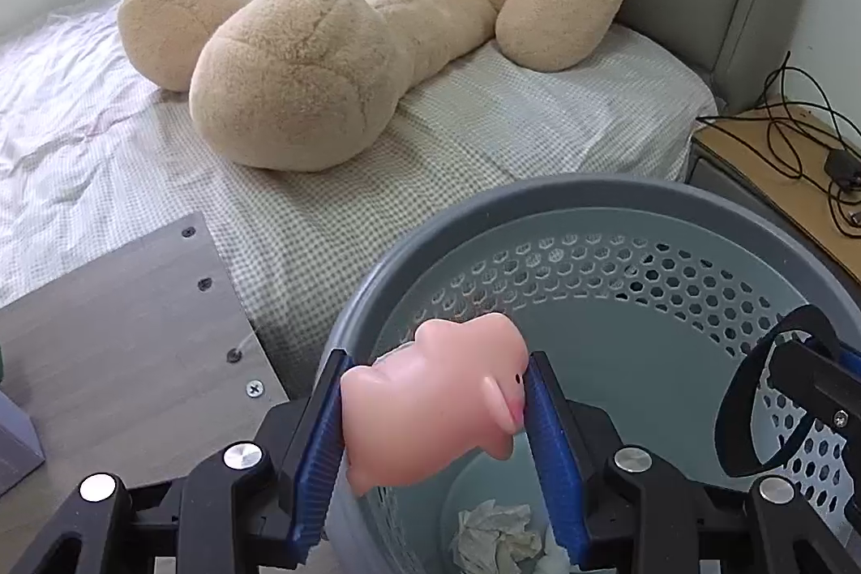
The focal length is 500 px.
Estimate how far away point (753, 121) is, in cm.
67.0
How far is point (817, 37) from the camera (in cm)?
65.8
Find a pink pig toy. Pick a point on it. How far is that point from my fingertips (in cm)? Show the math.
Where the fingertips would meet: pixel (438, 368), depth ≈ 13.1 cm
Pink pig toy: pixel (439, 396), depth ≈ 9.4 cm
Forward = object depth − fingertip depth = 9.4 − 13.1 = -3.7 cm
Right of the fingertips ≈ 0.0 cm
Down from the fingertips ≈ -0.4 cm
Distance = √(forward² + right² + down²) = √((-3.7)² + 0.0² + (-0.4)²) = 3.7 cm
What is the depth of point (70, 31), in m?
0.896
